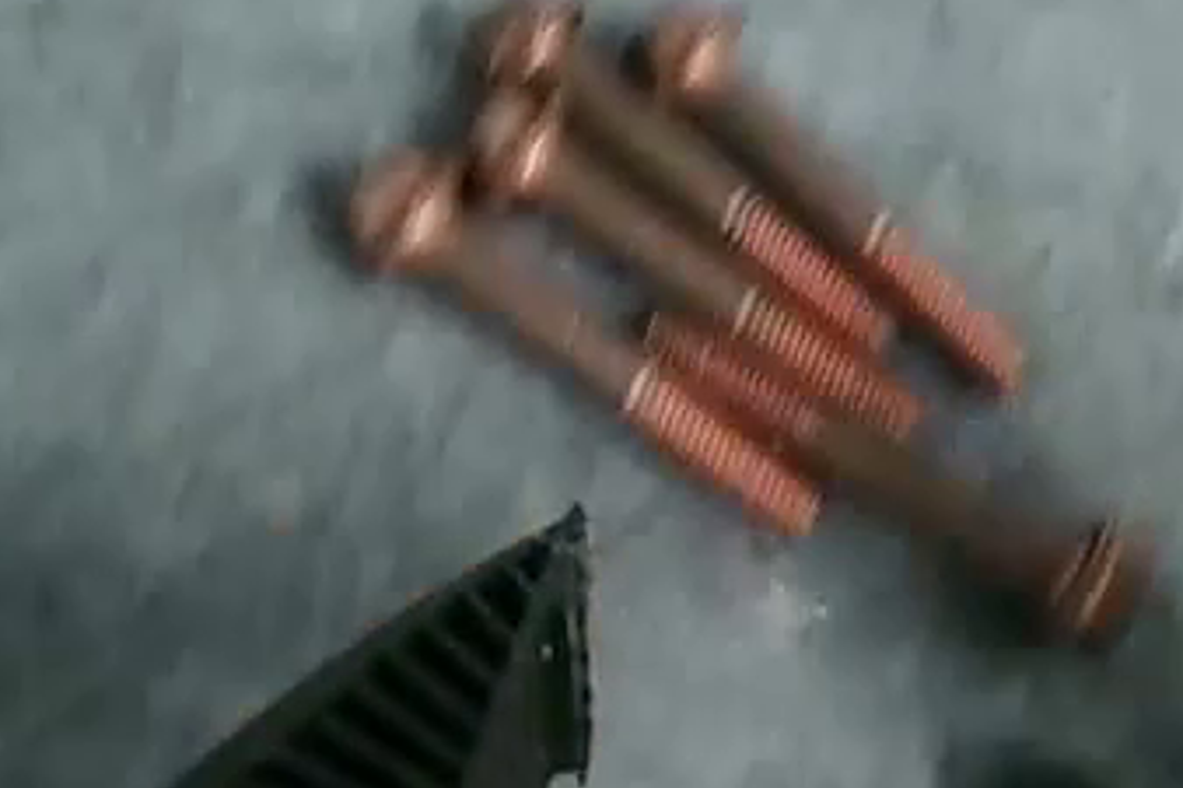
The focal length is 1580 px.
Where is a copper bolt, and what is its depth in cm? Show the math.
Location: (691, 50)
Endpoints: (662, 20), (1018, 376)
Span in pixels = sqrt((1018 - 662)^2 + (376 - 20)^2) = 503 px
Real span: about 7.5 cm
Distance from the camera = focal length * real span / span in pixels = 1580 * 7.5 / 503 = 23.6 cm
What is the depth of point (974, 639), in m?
0.214
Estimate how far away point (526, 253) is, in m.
0.226
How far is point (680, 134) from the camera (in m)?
0.233
